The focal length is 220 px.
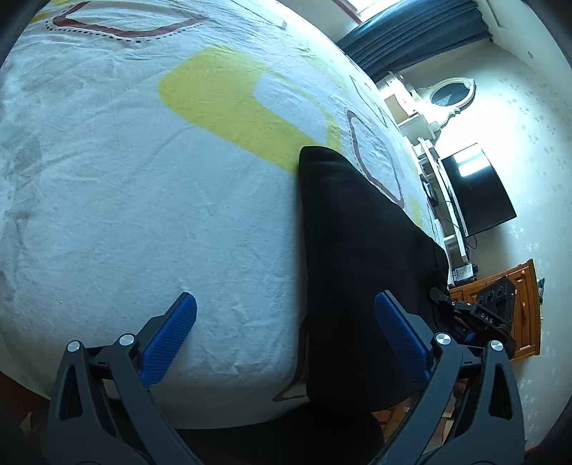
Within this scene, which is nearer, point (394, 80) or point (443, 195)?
point (443, 195)

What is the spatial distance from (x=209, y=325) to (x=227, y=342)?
0.02m

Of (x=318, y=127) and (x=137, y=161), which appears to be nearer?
(x=137, y=161)

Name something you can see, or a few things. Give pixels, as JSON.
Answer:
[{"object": "dark television", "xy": [475, 189]}, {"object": "black cloth", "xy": [357, 250]}]

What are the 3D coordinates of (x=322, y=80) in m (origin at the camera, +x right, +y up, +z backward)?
(0.079, 0.323, -0.390)

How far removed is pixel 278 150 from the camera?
200mm

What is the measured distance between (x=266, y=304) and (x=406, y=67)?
3517 mm

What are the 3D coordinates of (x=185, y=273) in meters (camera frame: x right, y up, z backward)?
(-0.054, -0.023, -0.110)

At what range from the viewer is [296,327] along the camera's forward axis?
0.16 meters

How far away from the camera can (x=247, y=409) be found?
0.425 feet

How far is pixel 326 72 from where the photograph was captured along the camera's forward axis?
0.45 metres

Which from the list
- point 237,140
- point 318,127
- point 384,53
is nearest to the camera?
point 237,140

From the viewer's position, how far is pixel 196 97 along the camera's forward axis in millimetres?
147

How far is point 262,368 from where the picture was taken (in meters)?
0.13

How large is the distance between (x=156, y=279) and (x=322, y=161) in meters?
0.17

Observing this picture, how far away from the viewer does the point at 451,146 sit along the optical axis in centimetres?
178.1

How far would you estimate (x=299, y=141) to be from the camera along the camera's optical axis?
0.748 feet

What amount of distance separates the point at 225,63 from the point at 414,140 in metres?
2.48
